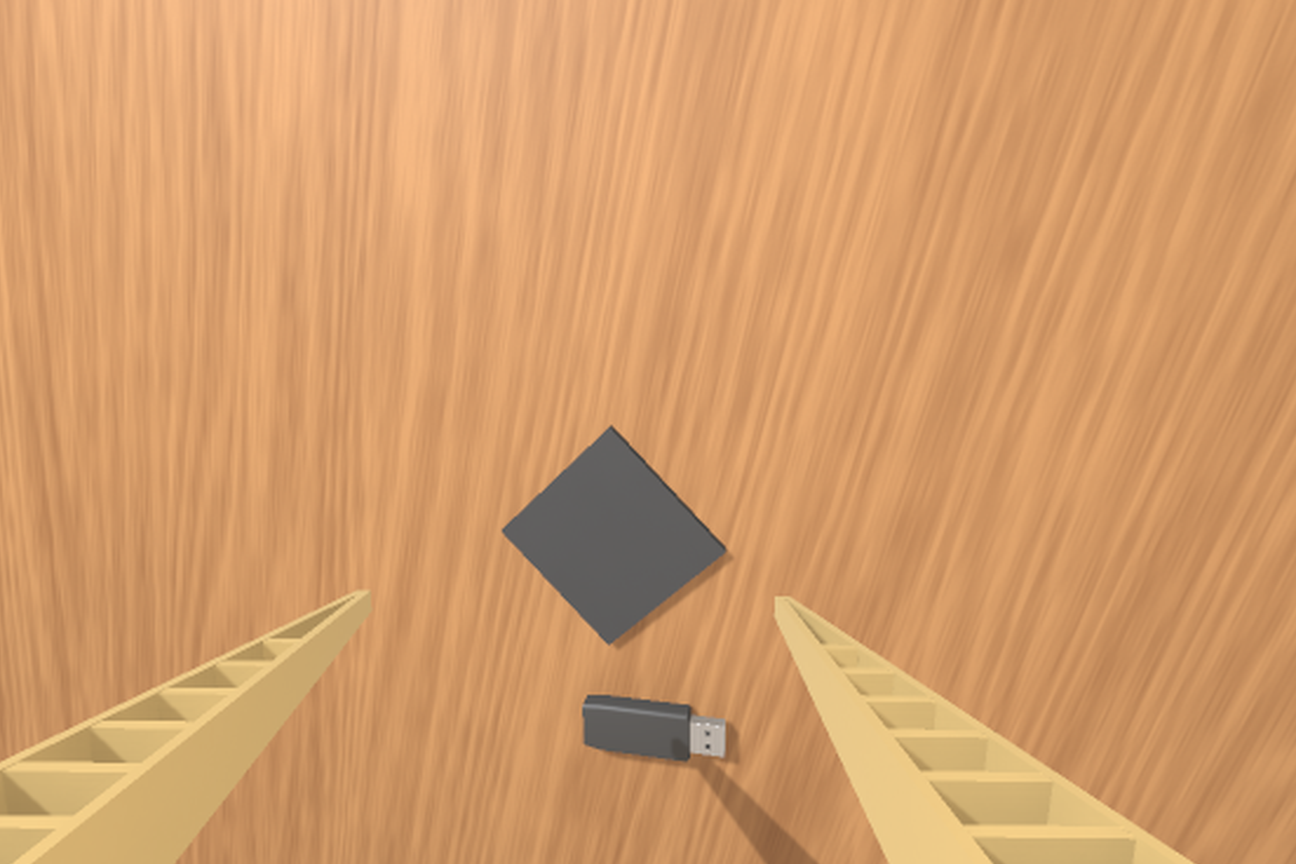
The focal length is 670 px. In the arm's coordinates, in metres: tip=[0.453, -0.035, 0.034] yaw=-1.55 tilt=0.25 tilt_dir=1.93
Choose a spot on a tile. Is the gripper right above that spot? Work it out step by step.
Tile: pixel (613, 536)
Where the gripper would land: (639, 506)
Error right in the picture ~ -0.009 m
Error up in the picture ~ -0.012 m
Picture right, in the arm's axes = (cos(yaw), sin(yaw)) = (cos(-1.55), sin(-1.55)) = (0.021, -1.000)
Picture up, in the arm's axes = (-sin(yaw), cos(yaw)) = (1.000, 0.021)
Move = error right * picture right + error up * picture up = -0.009 * (0.021, -1.000) + (-0.012) * (1.000, 0.021) = (-0.012, 0.009) m
Target = tip + move = (0.453, -0.035) + (-0.012, 0.009) = (0.441, -0.026) m
Length of the move = sqrt((-0.012)**2 + 0.009**2) = 0.015 m
Lined up (within 0.02 m)? 0.015 < 0.02, so yes
